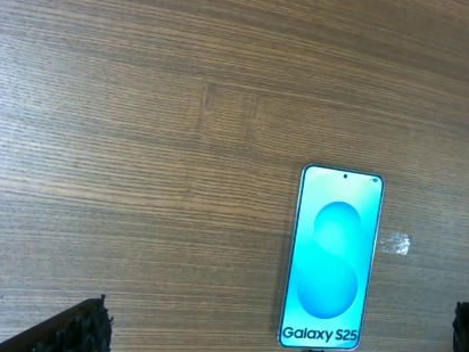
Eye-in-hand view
**Question:** Check whether the phone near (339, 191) sits less than 11 cm away from the jaw tips. True or false?
**Answer:** False.

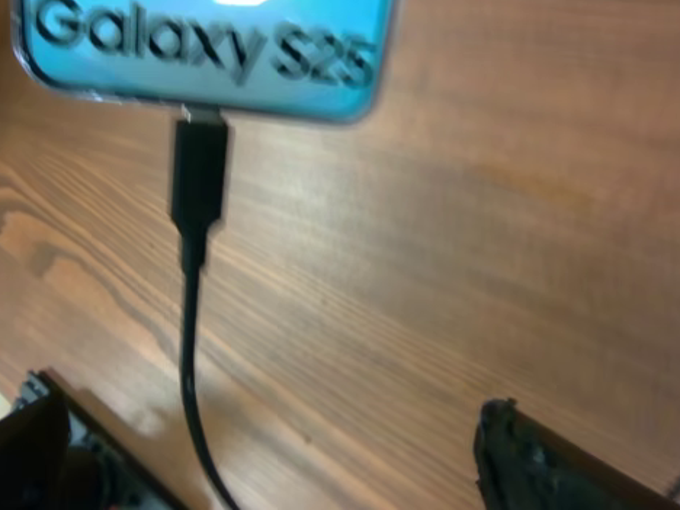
**Question:** Check whether the phone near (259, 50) sits less than 20 cm away from the jaw tips. True or false?
**Answer:** True.

